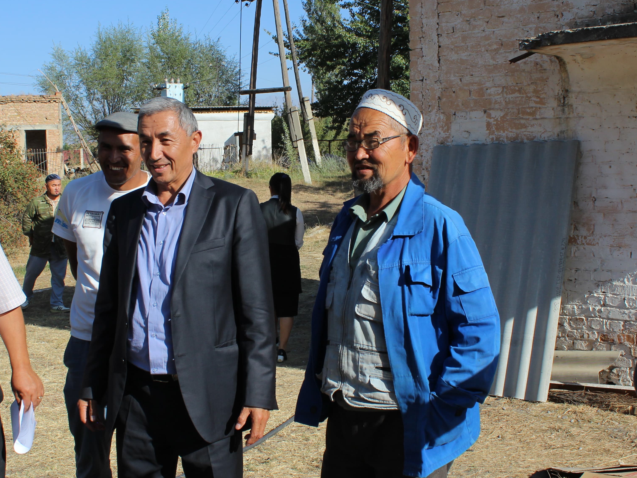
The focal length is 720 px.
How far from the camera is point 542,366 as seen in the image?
18.4ft

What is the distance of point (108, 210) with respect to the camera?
11.8ft

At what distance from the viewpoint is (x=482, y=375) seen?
227 cm

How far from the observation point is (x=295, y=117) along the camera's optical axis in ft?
71.1

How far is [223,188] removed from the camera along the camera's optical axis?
2851mm

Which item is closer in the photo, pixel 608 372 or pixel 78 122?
pixel 608 372

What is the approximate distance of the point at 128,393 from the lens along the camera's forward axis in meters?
2.77

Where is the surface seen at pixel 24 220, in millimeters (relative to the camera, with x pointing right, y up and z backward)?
(-6306, 394, -15057)

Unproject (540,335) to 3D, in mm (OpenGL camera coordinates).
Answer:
(1709, -741, -5647)

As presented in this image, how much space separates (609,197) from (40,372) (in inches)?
208

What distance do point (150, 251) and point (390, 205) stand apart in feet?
3.16

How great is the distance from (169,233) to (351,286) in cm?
79

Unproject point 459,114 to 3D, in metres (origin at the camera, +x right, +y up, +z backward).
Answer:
(1.21, 1.08, -6.21)

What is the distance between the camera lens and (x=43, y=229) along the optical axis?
30.4 feet

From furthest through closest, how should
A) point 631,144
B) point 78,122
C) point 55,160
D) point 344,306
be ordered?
point 78,122 → point 55,160 → point 631,144 → point 344,306

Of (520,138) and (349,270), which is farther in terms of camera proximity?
(520,138)

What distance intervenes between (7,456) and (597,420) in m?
4.22

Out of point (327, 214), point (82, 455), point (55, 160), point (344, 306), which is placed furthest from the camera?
point (55, 160)

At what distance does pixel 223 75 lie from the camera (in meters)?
46.0

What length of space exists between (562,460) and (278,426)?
1853mm

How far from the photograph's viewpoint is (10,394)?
6173mm

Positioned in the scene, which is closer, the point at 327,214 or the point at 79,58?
the point at 327,214

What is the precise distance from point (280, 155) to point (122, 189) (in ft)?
91.6
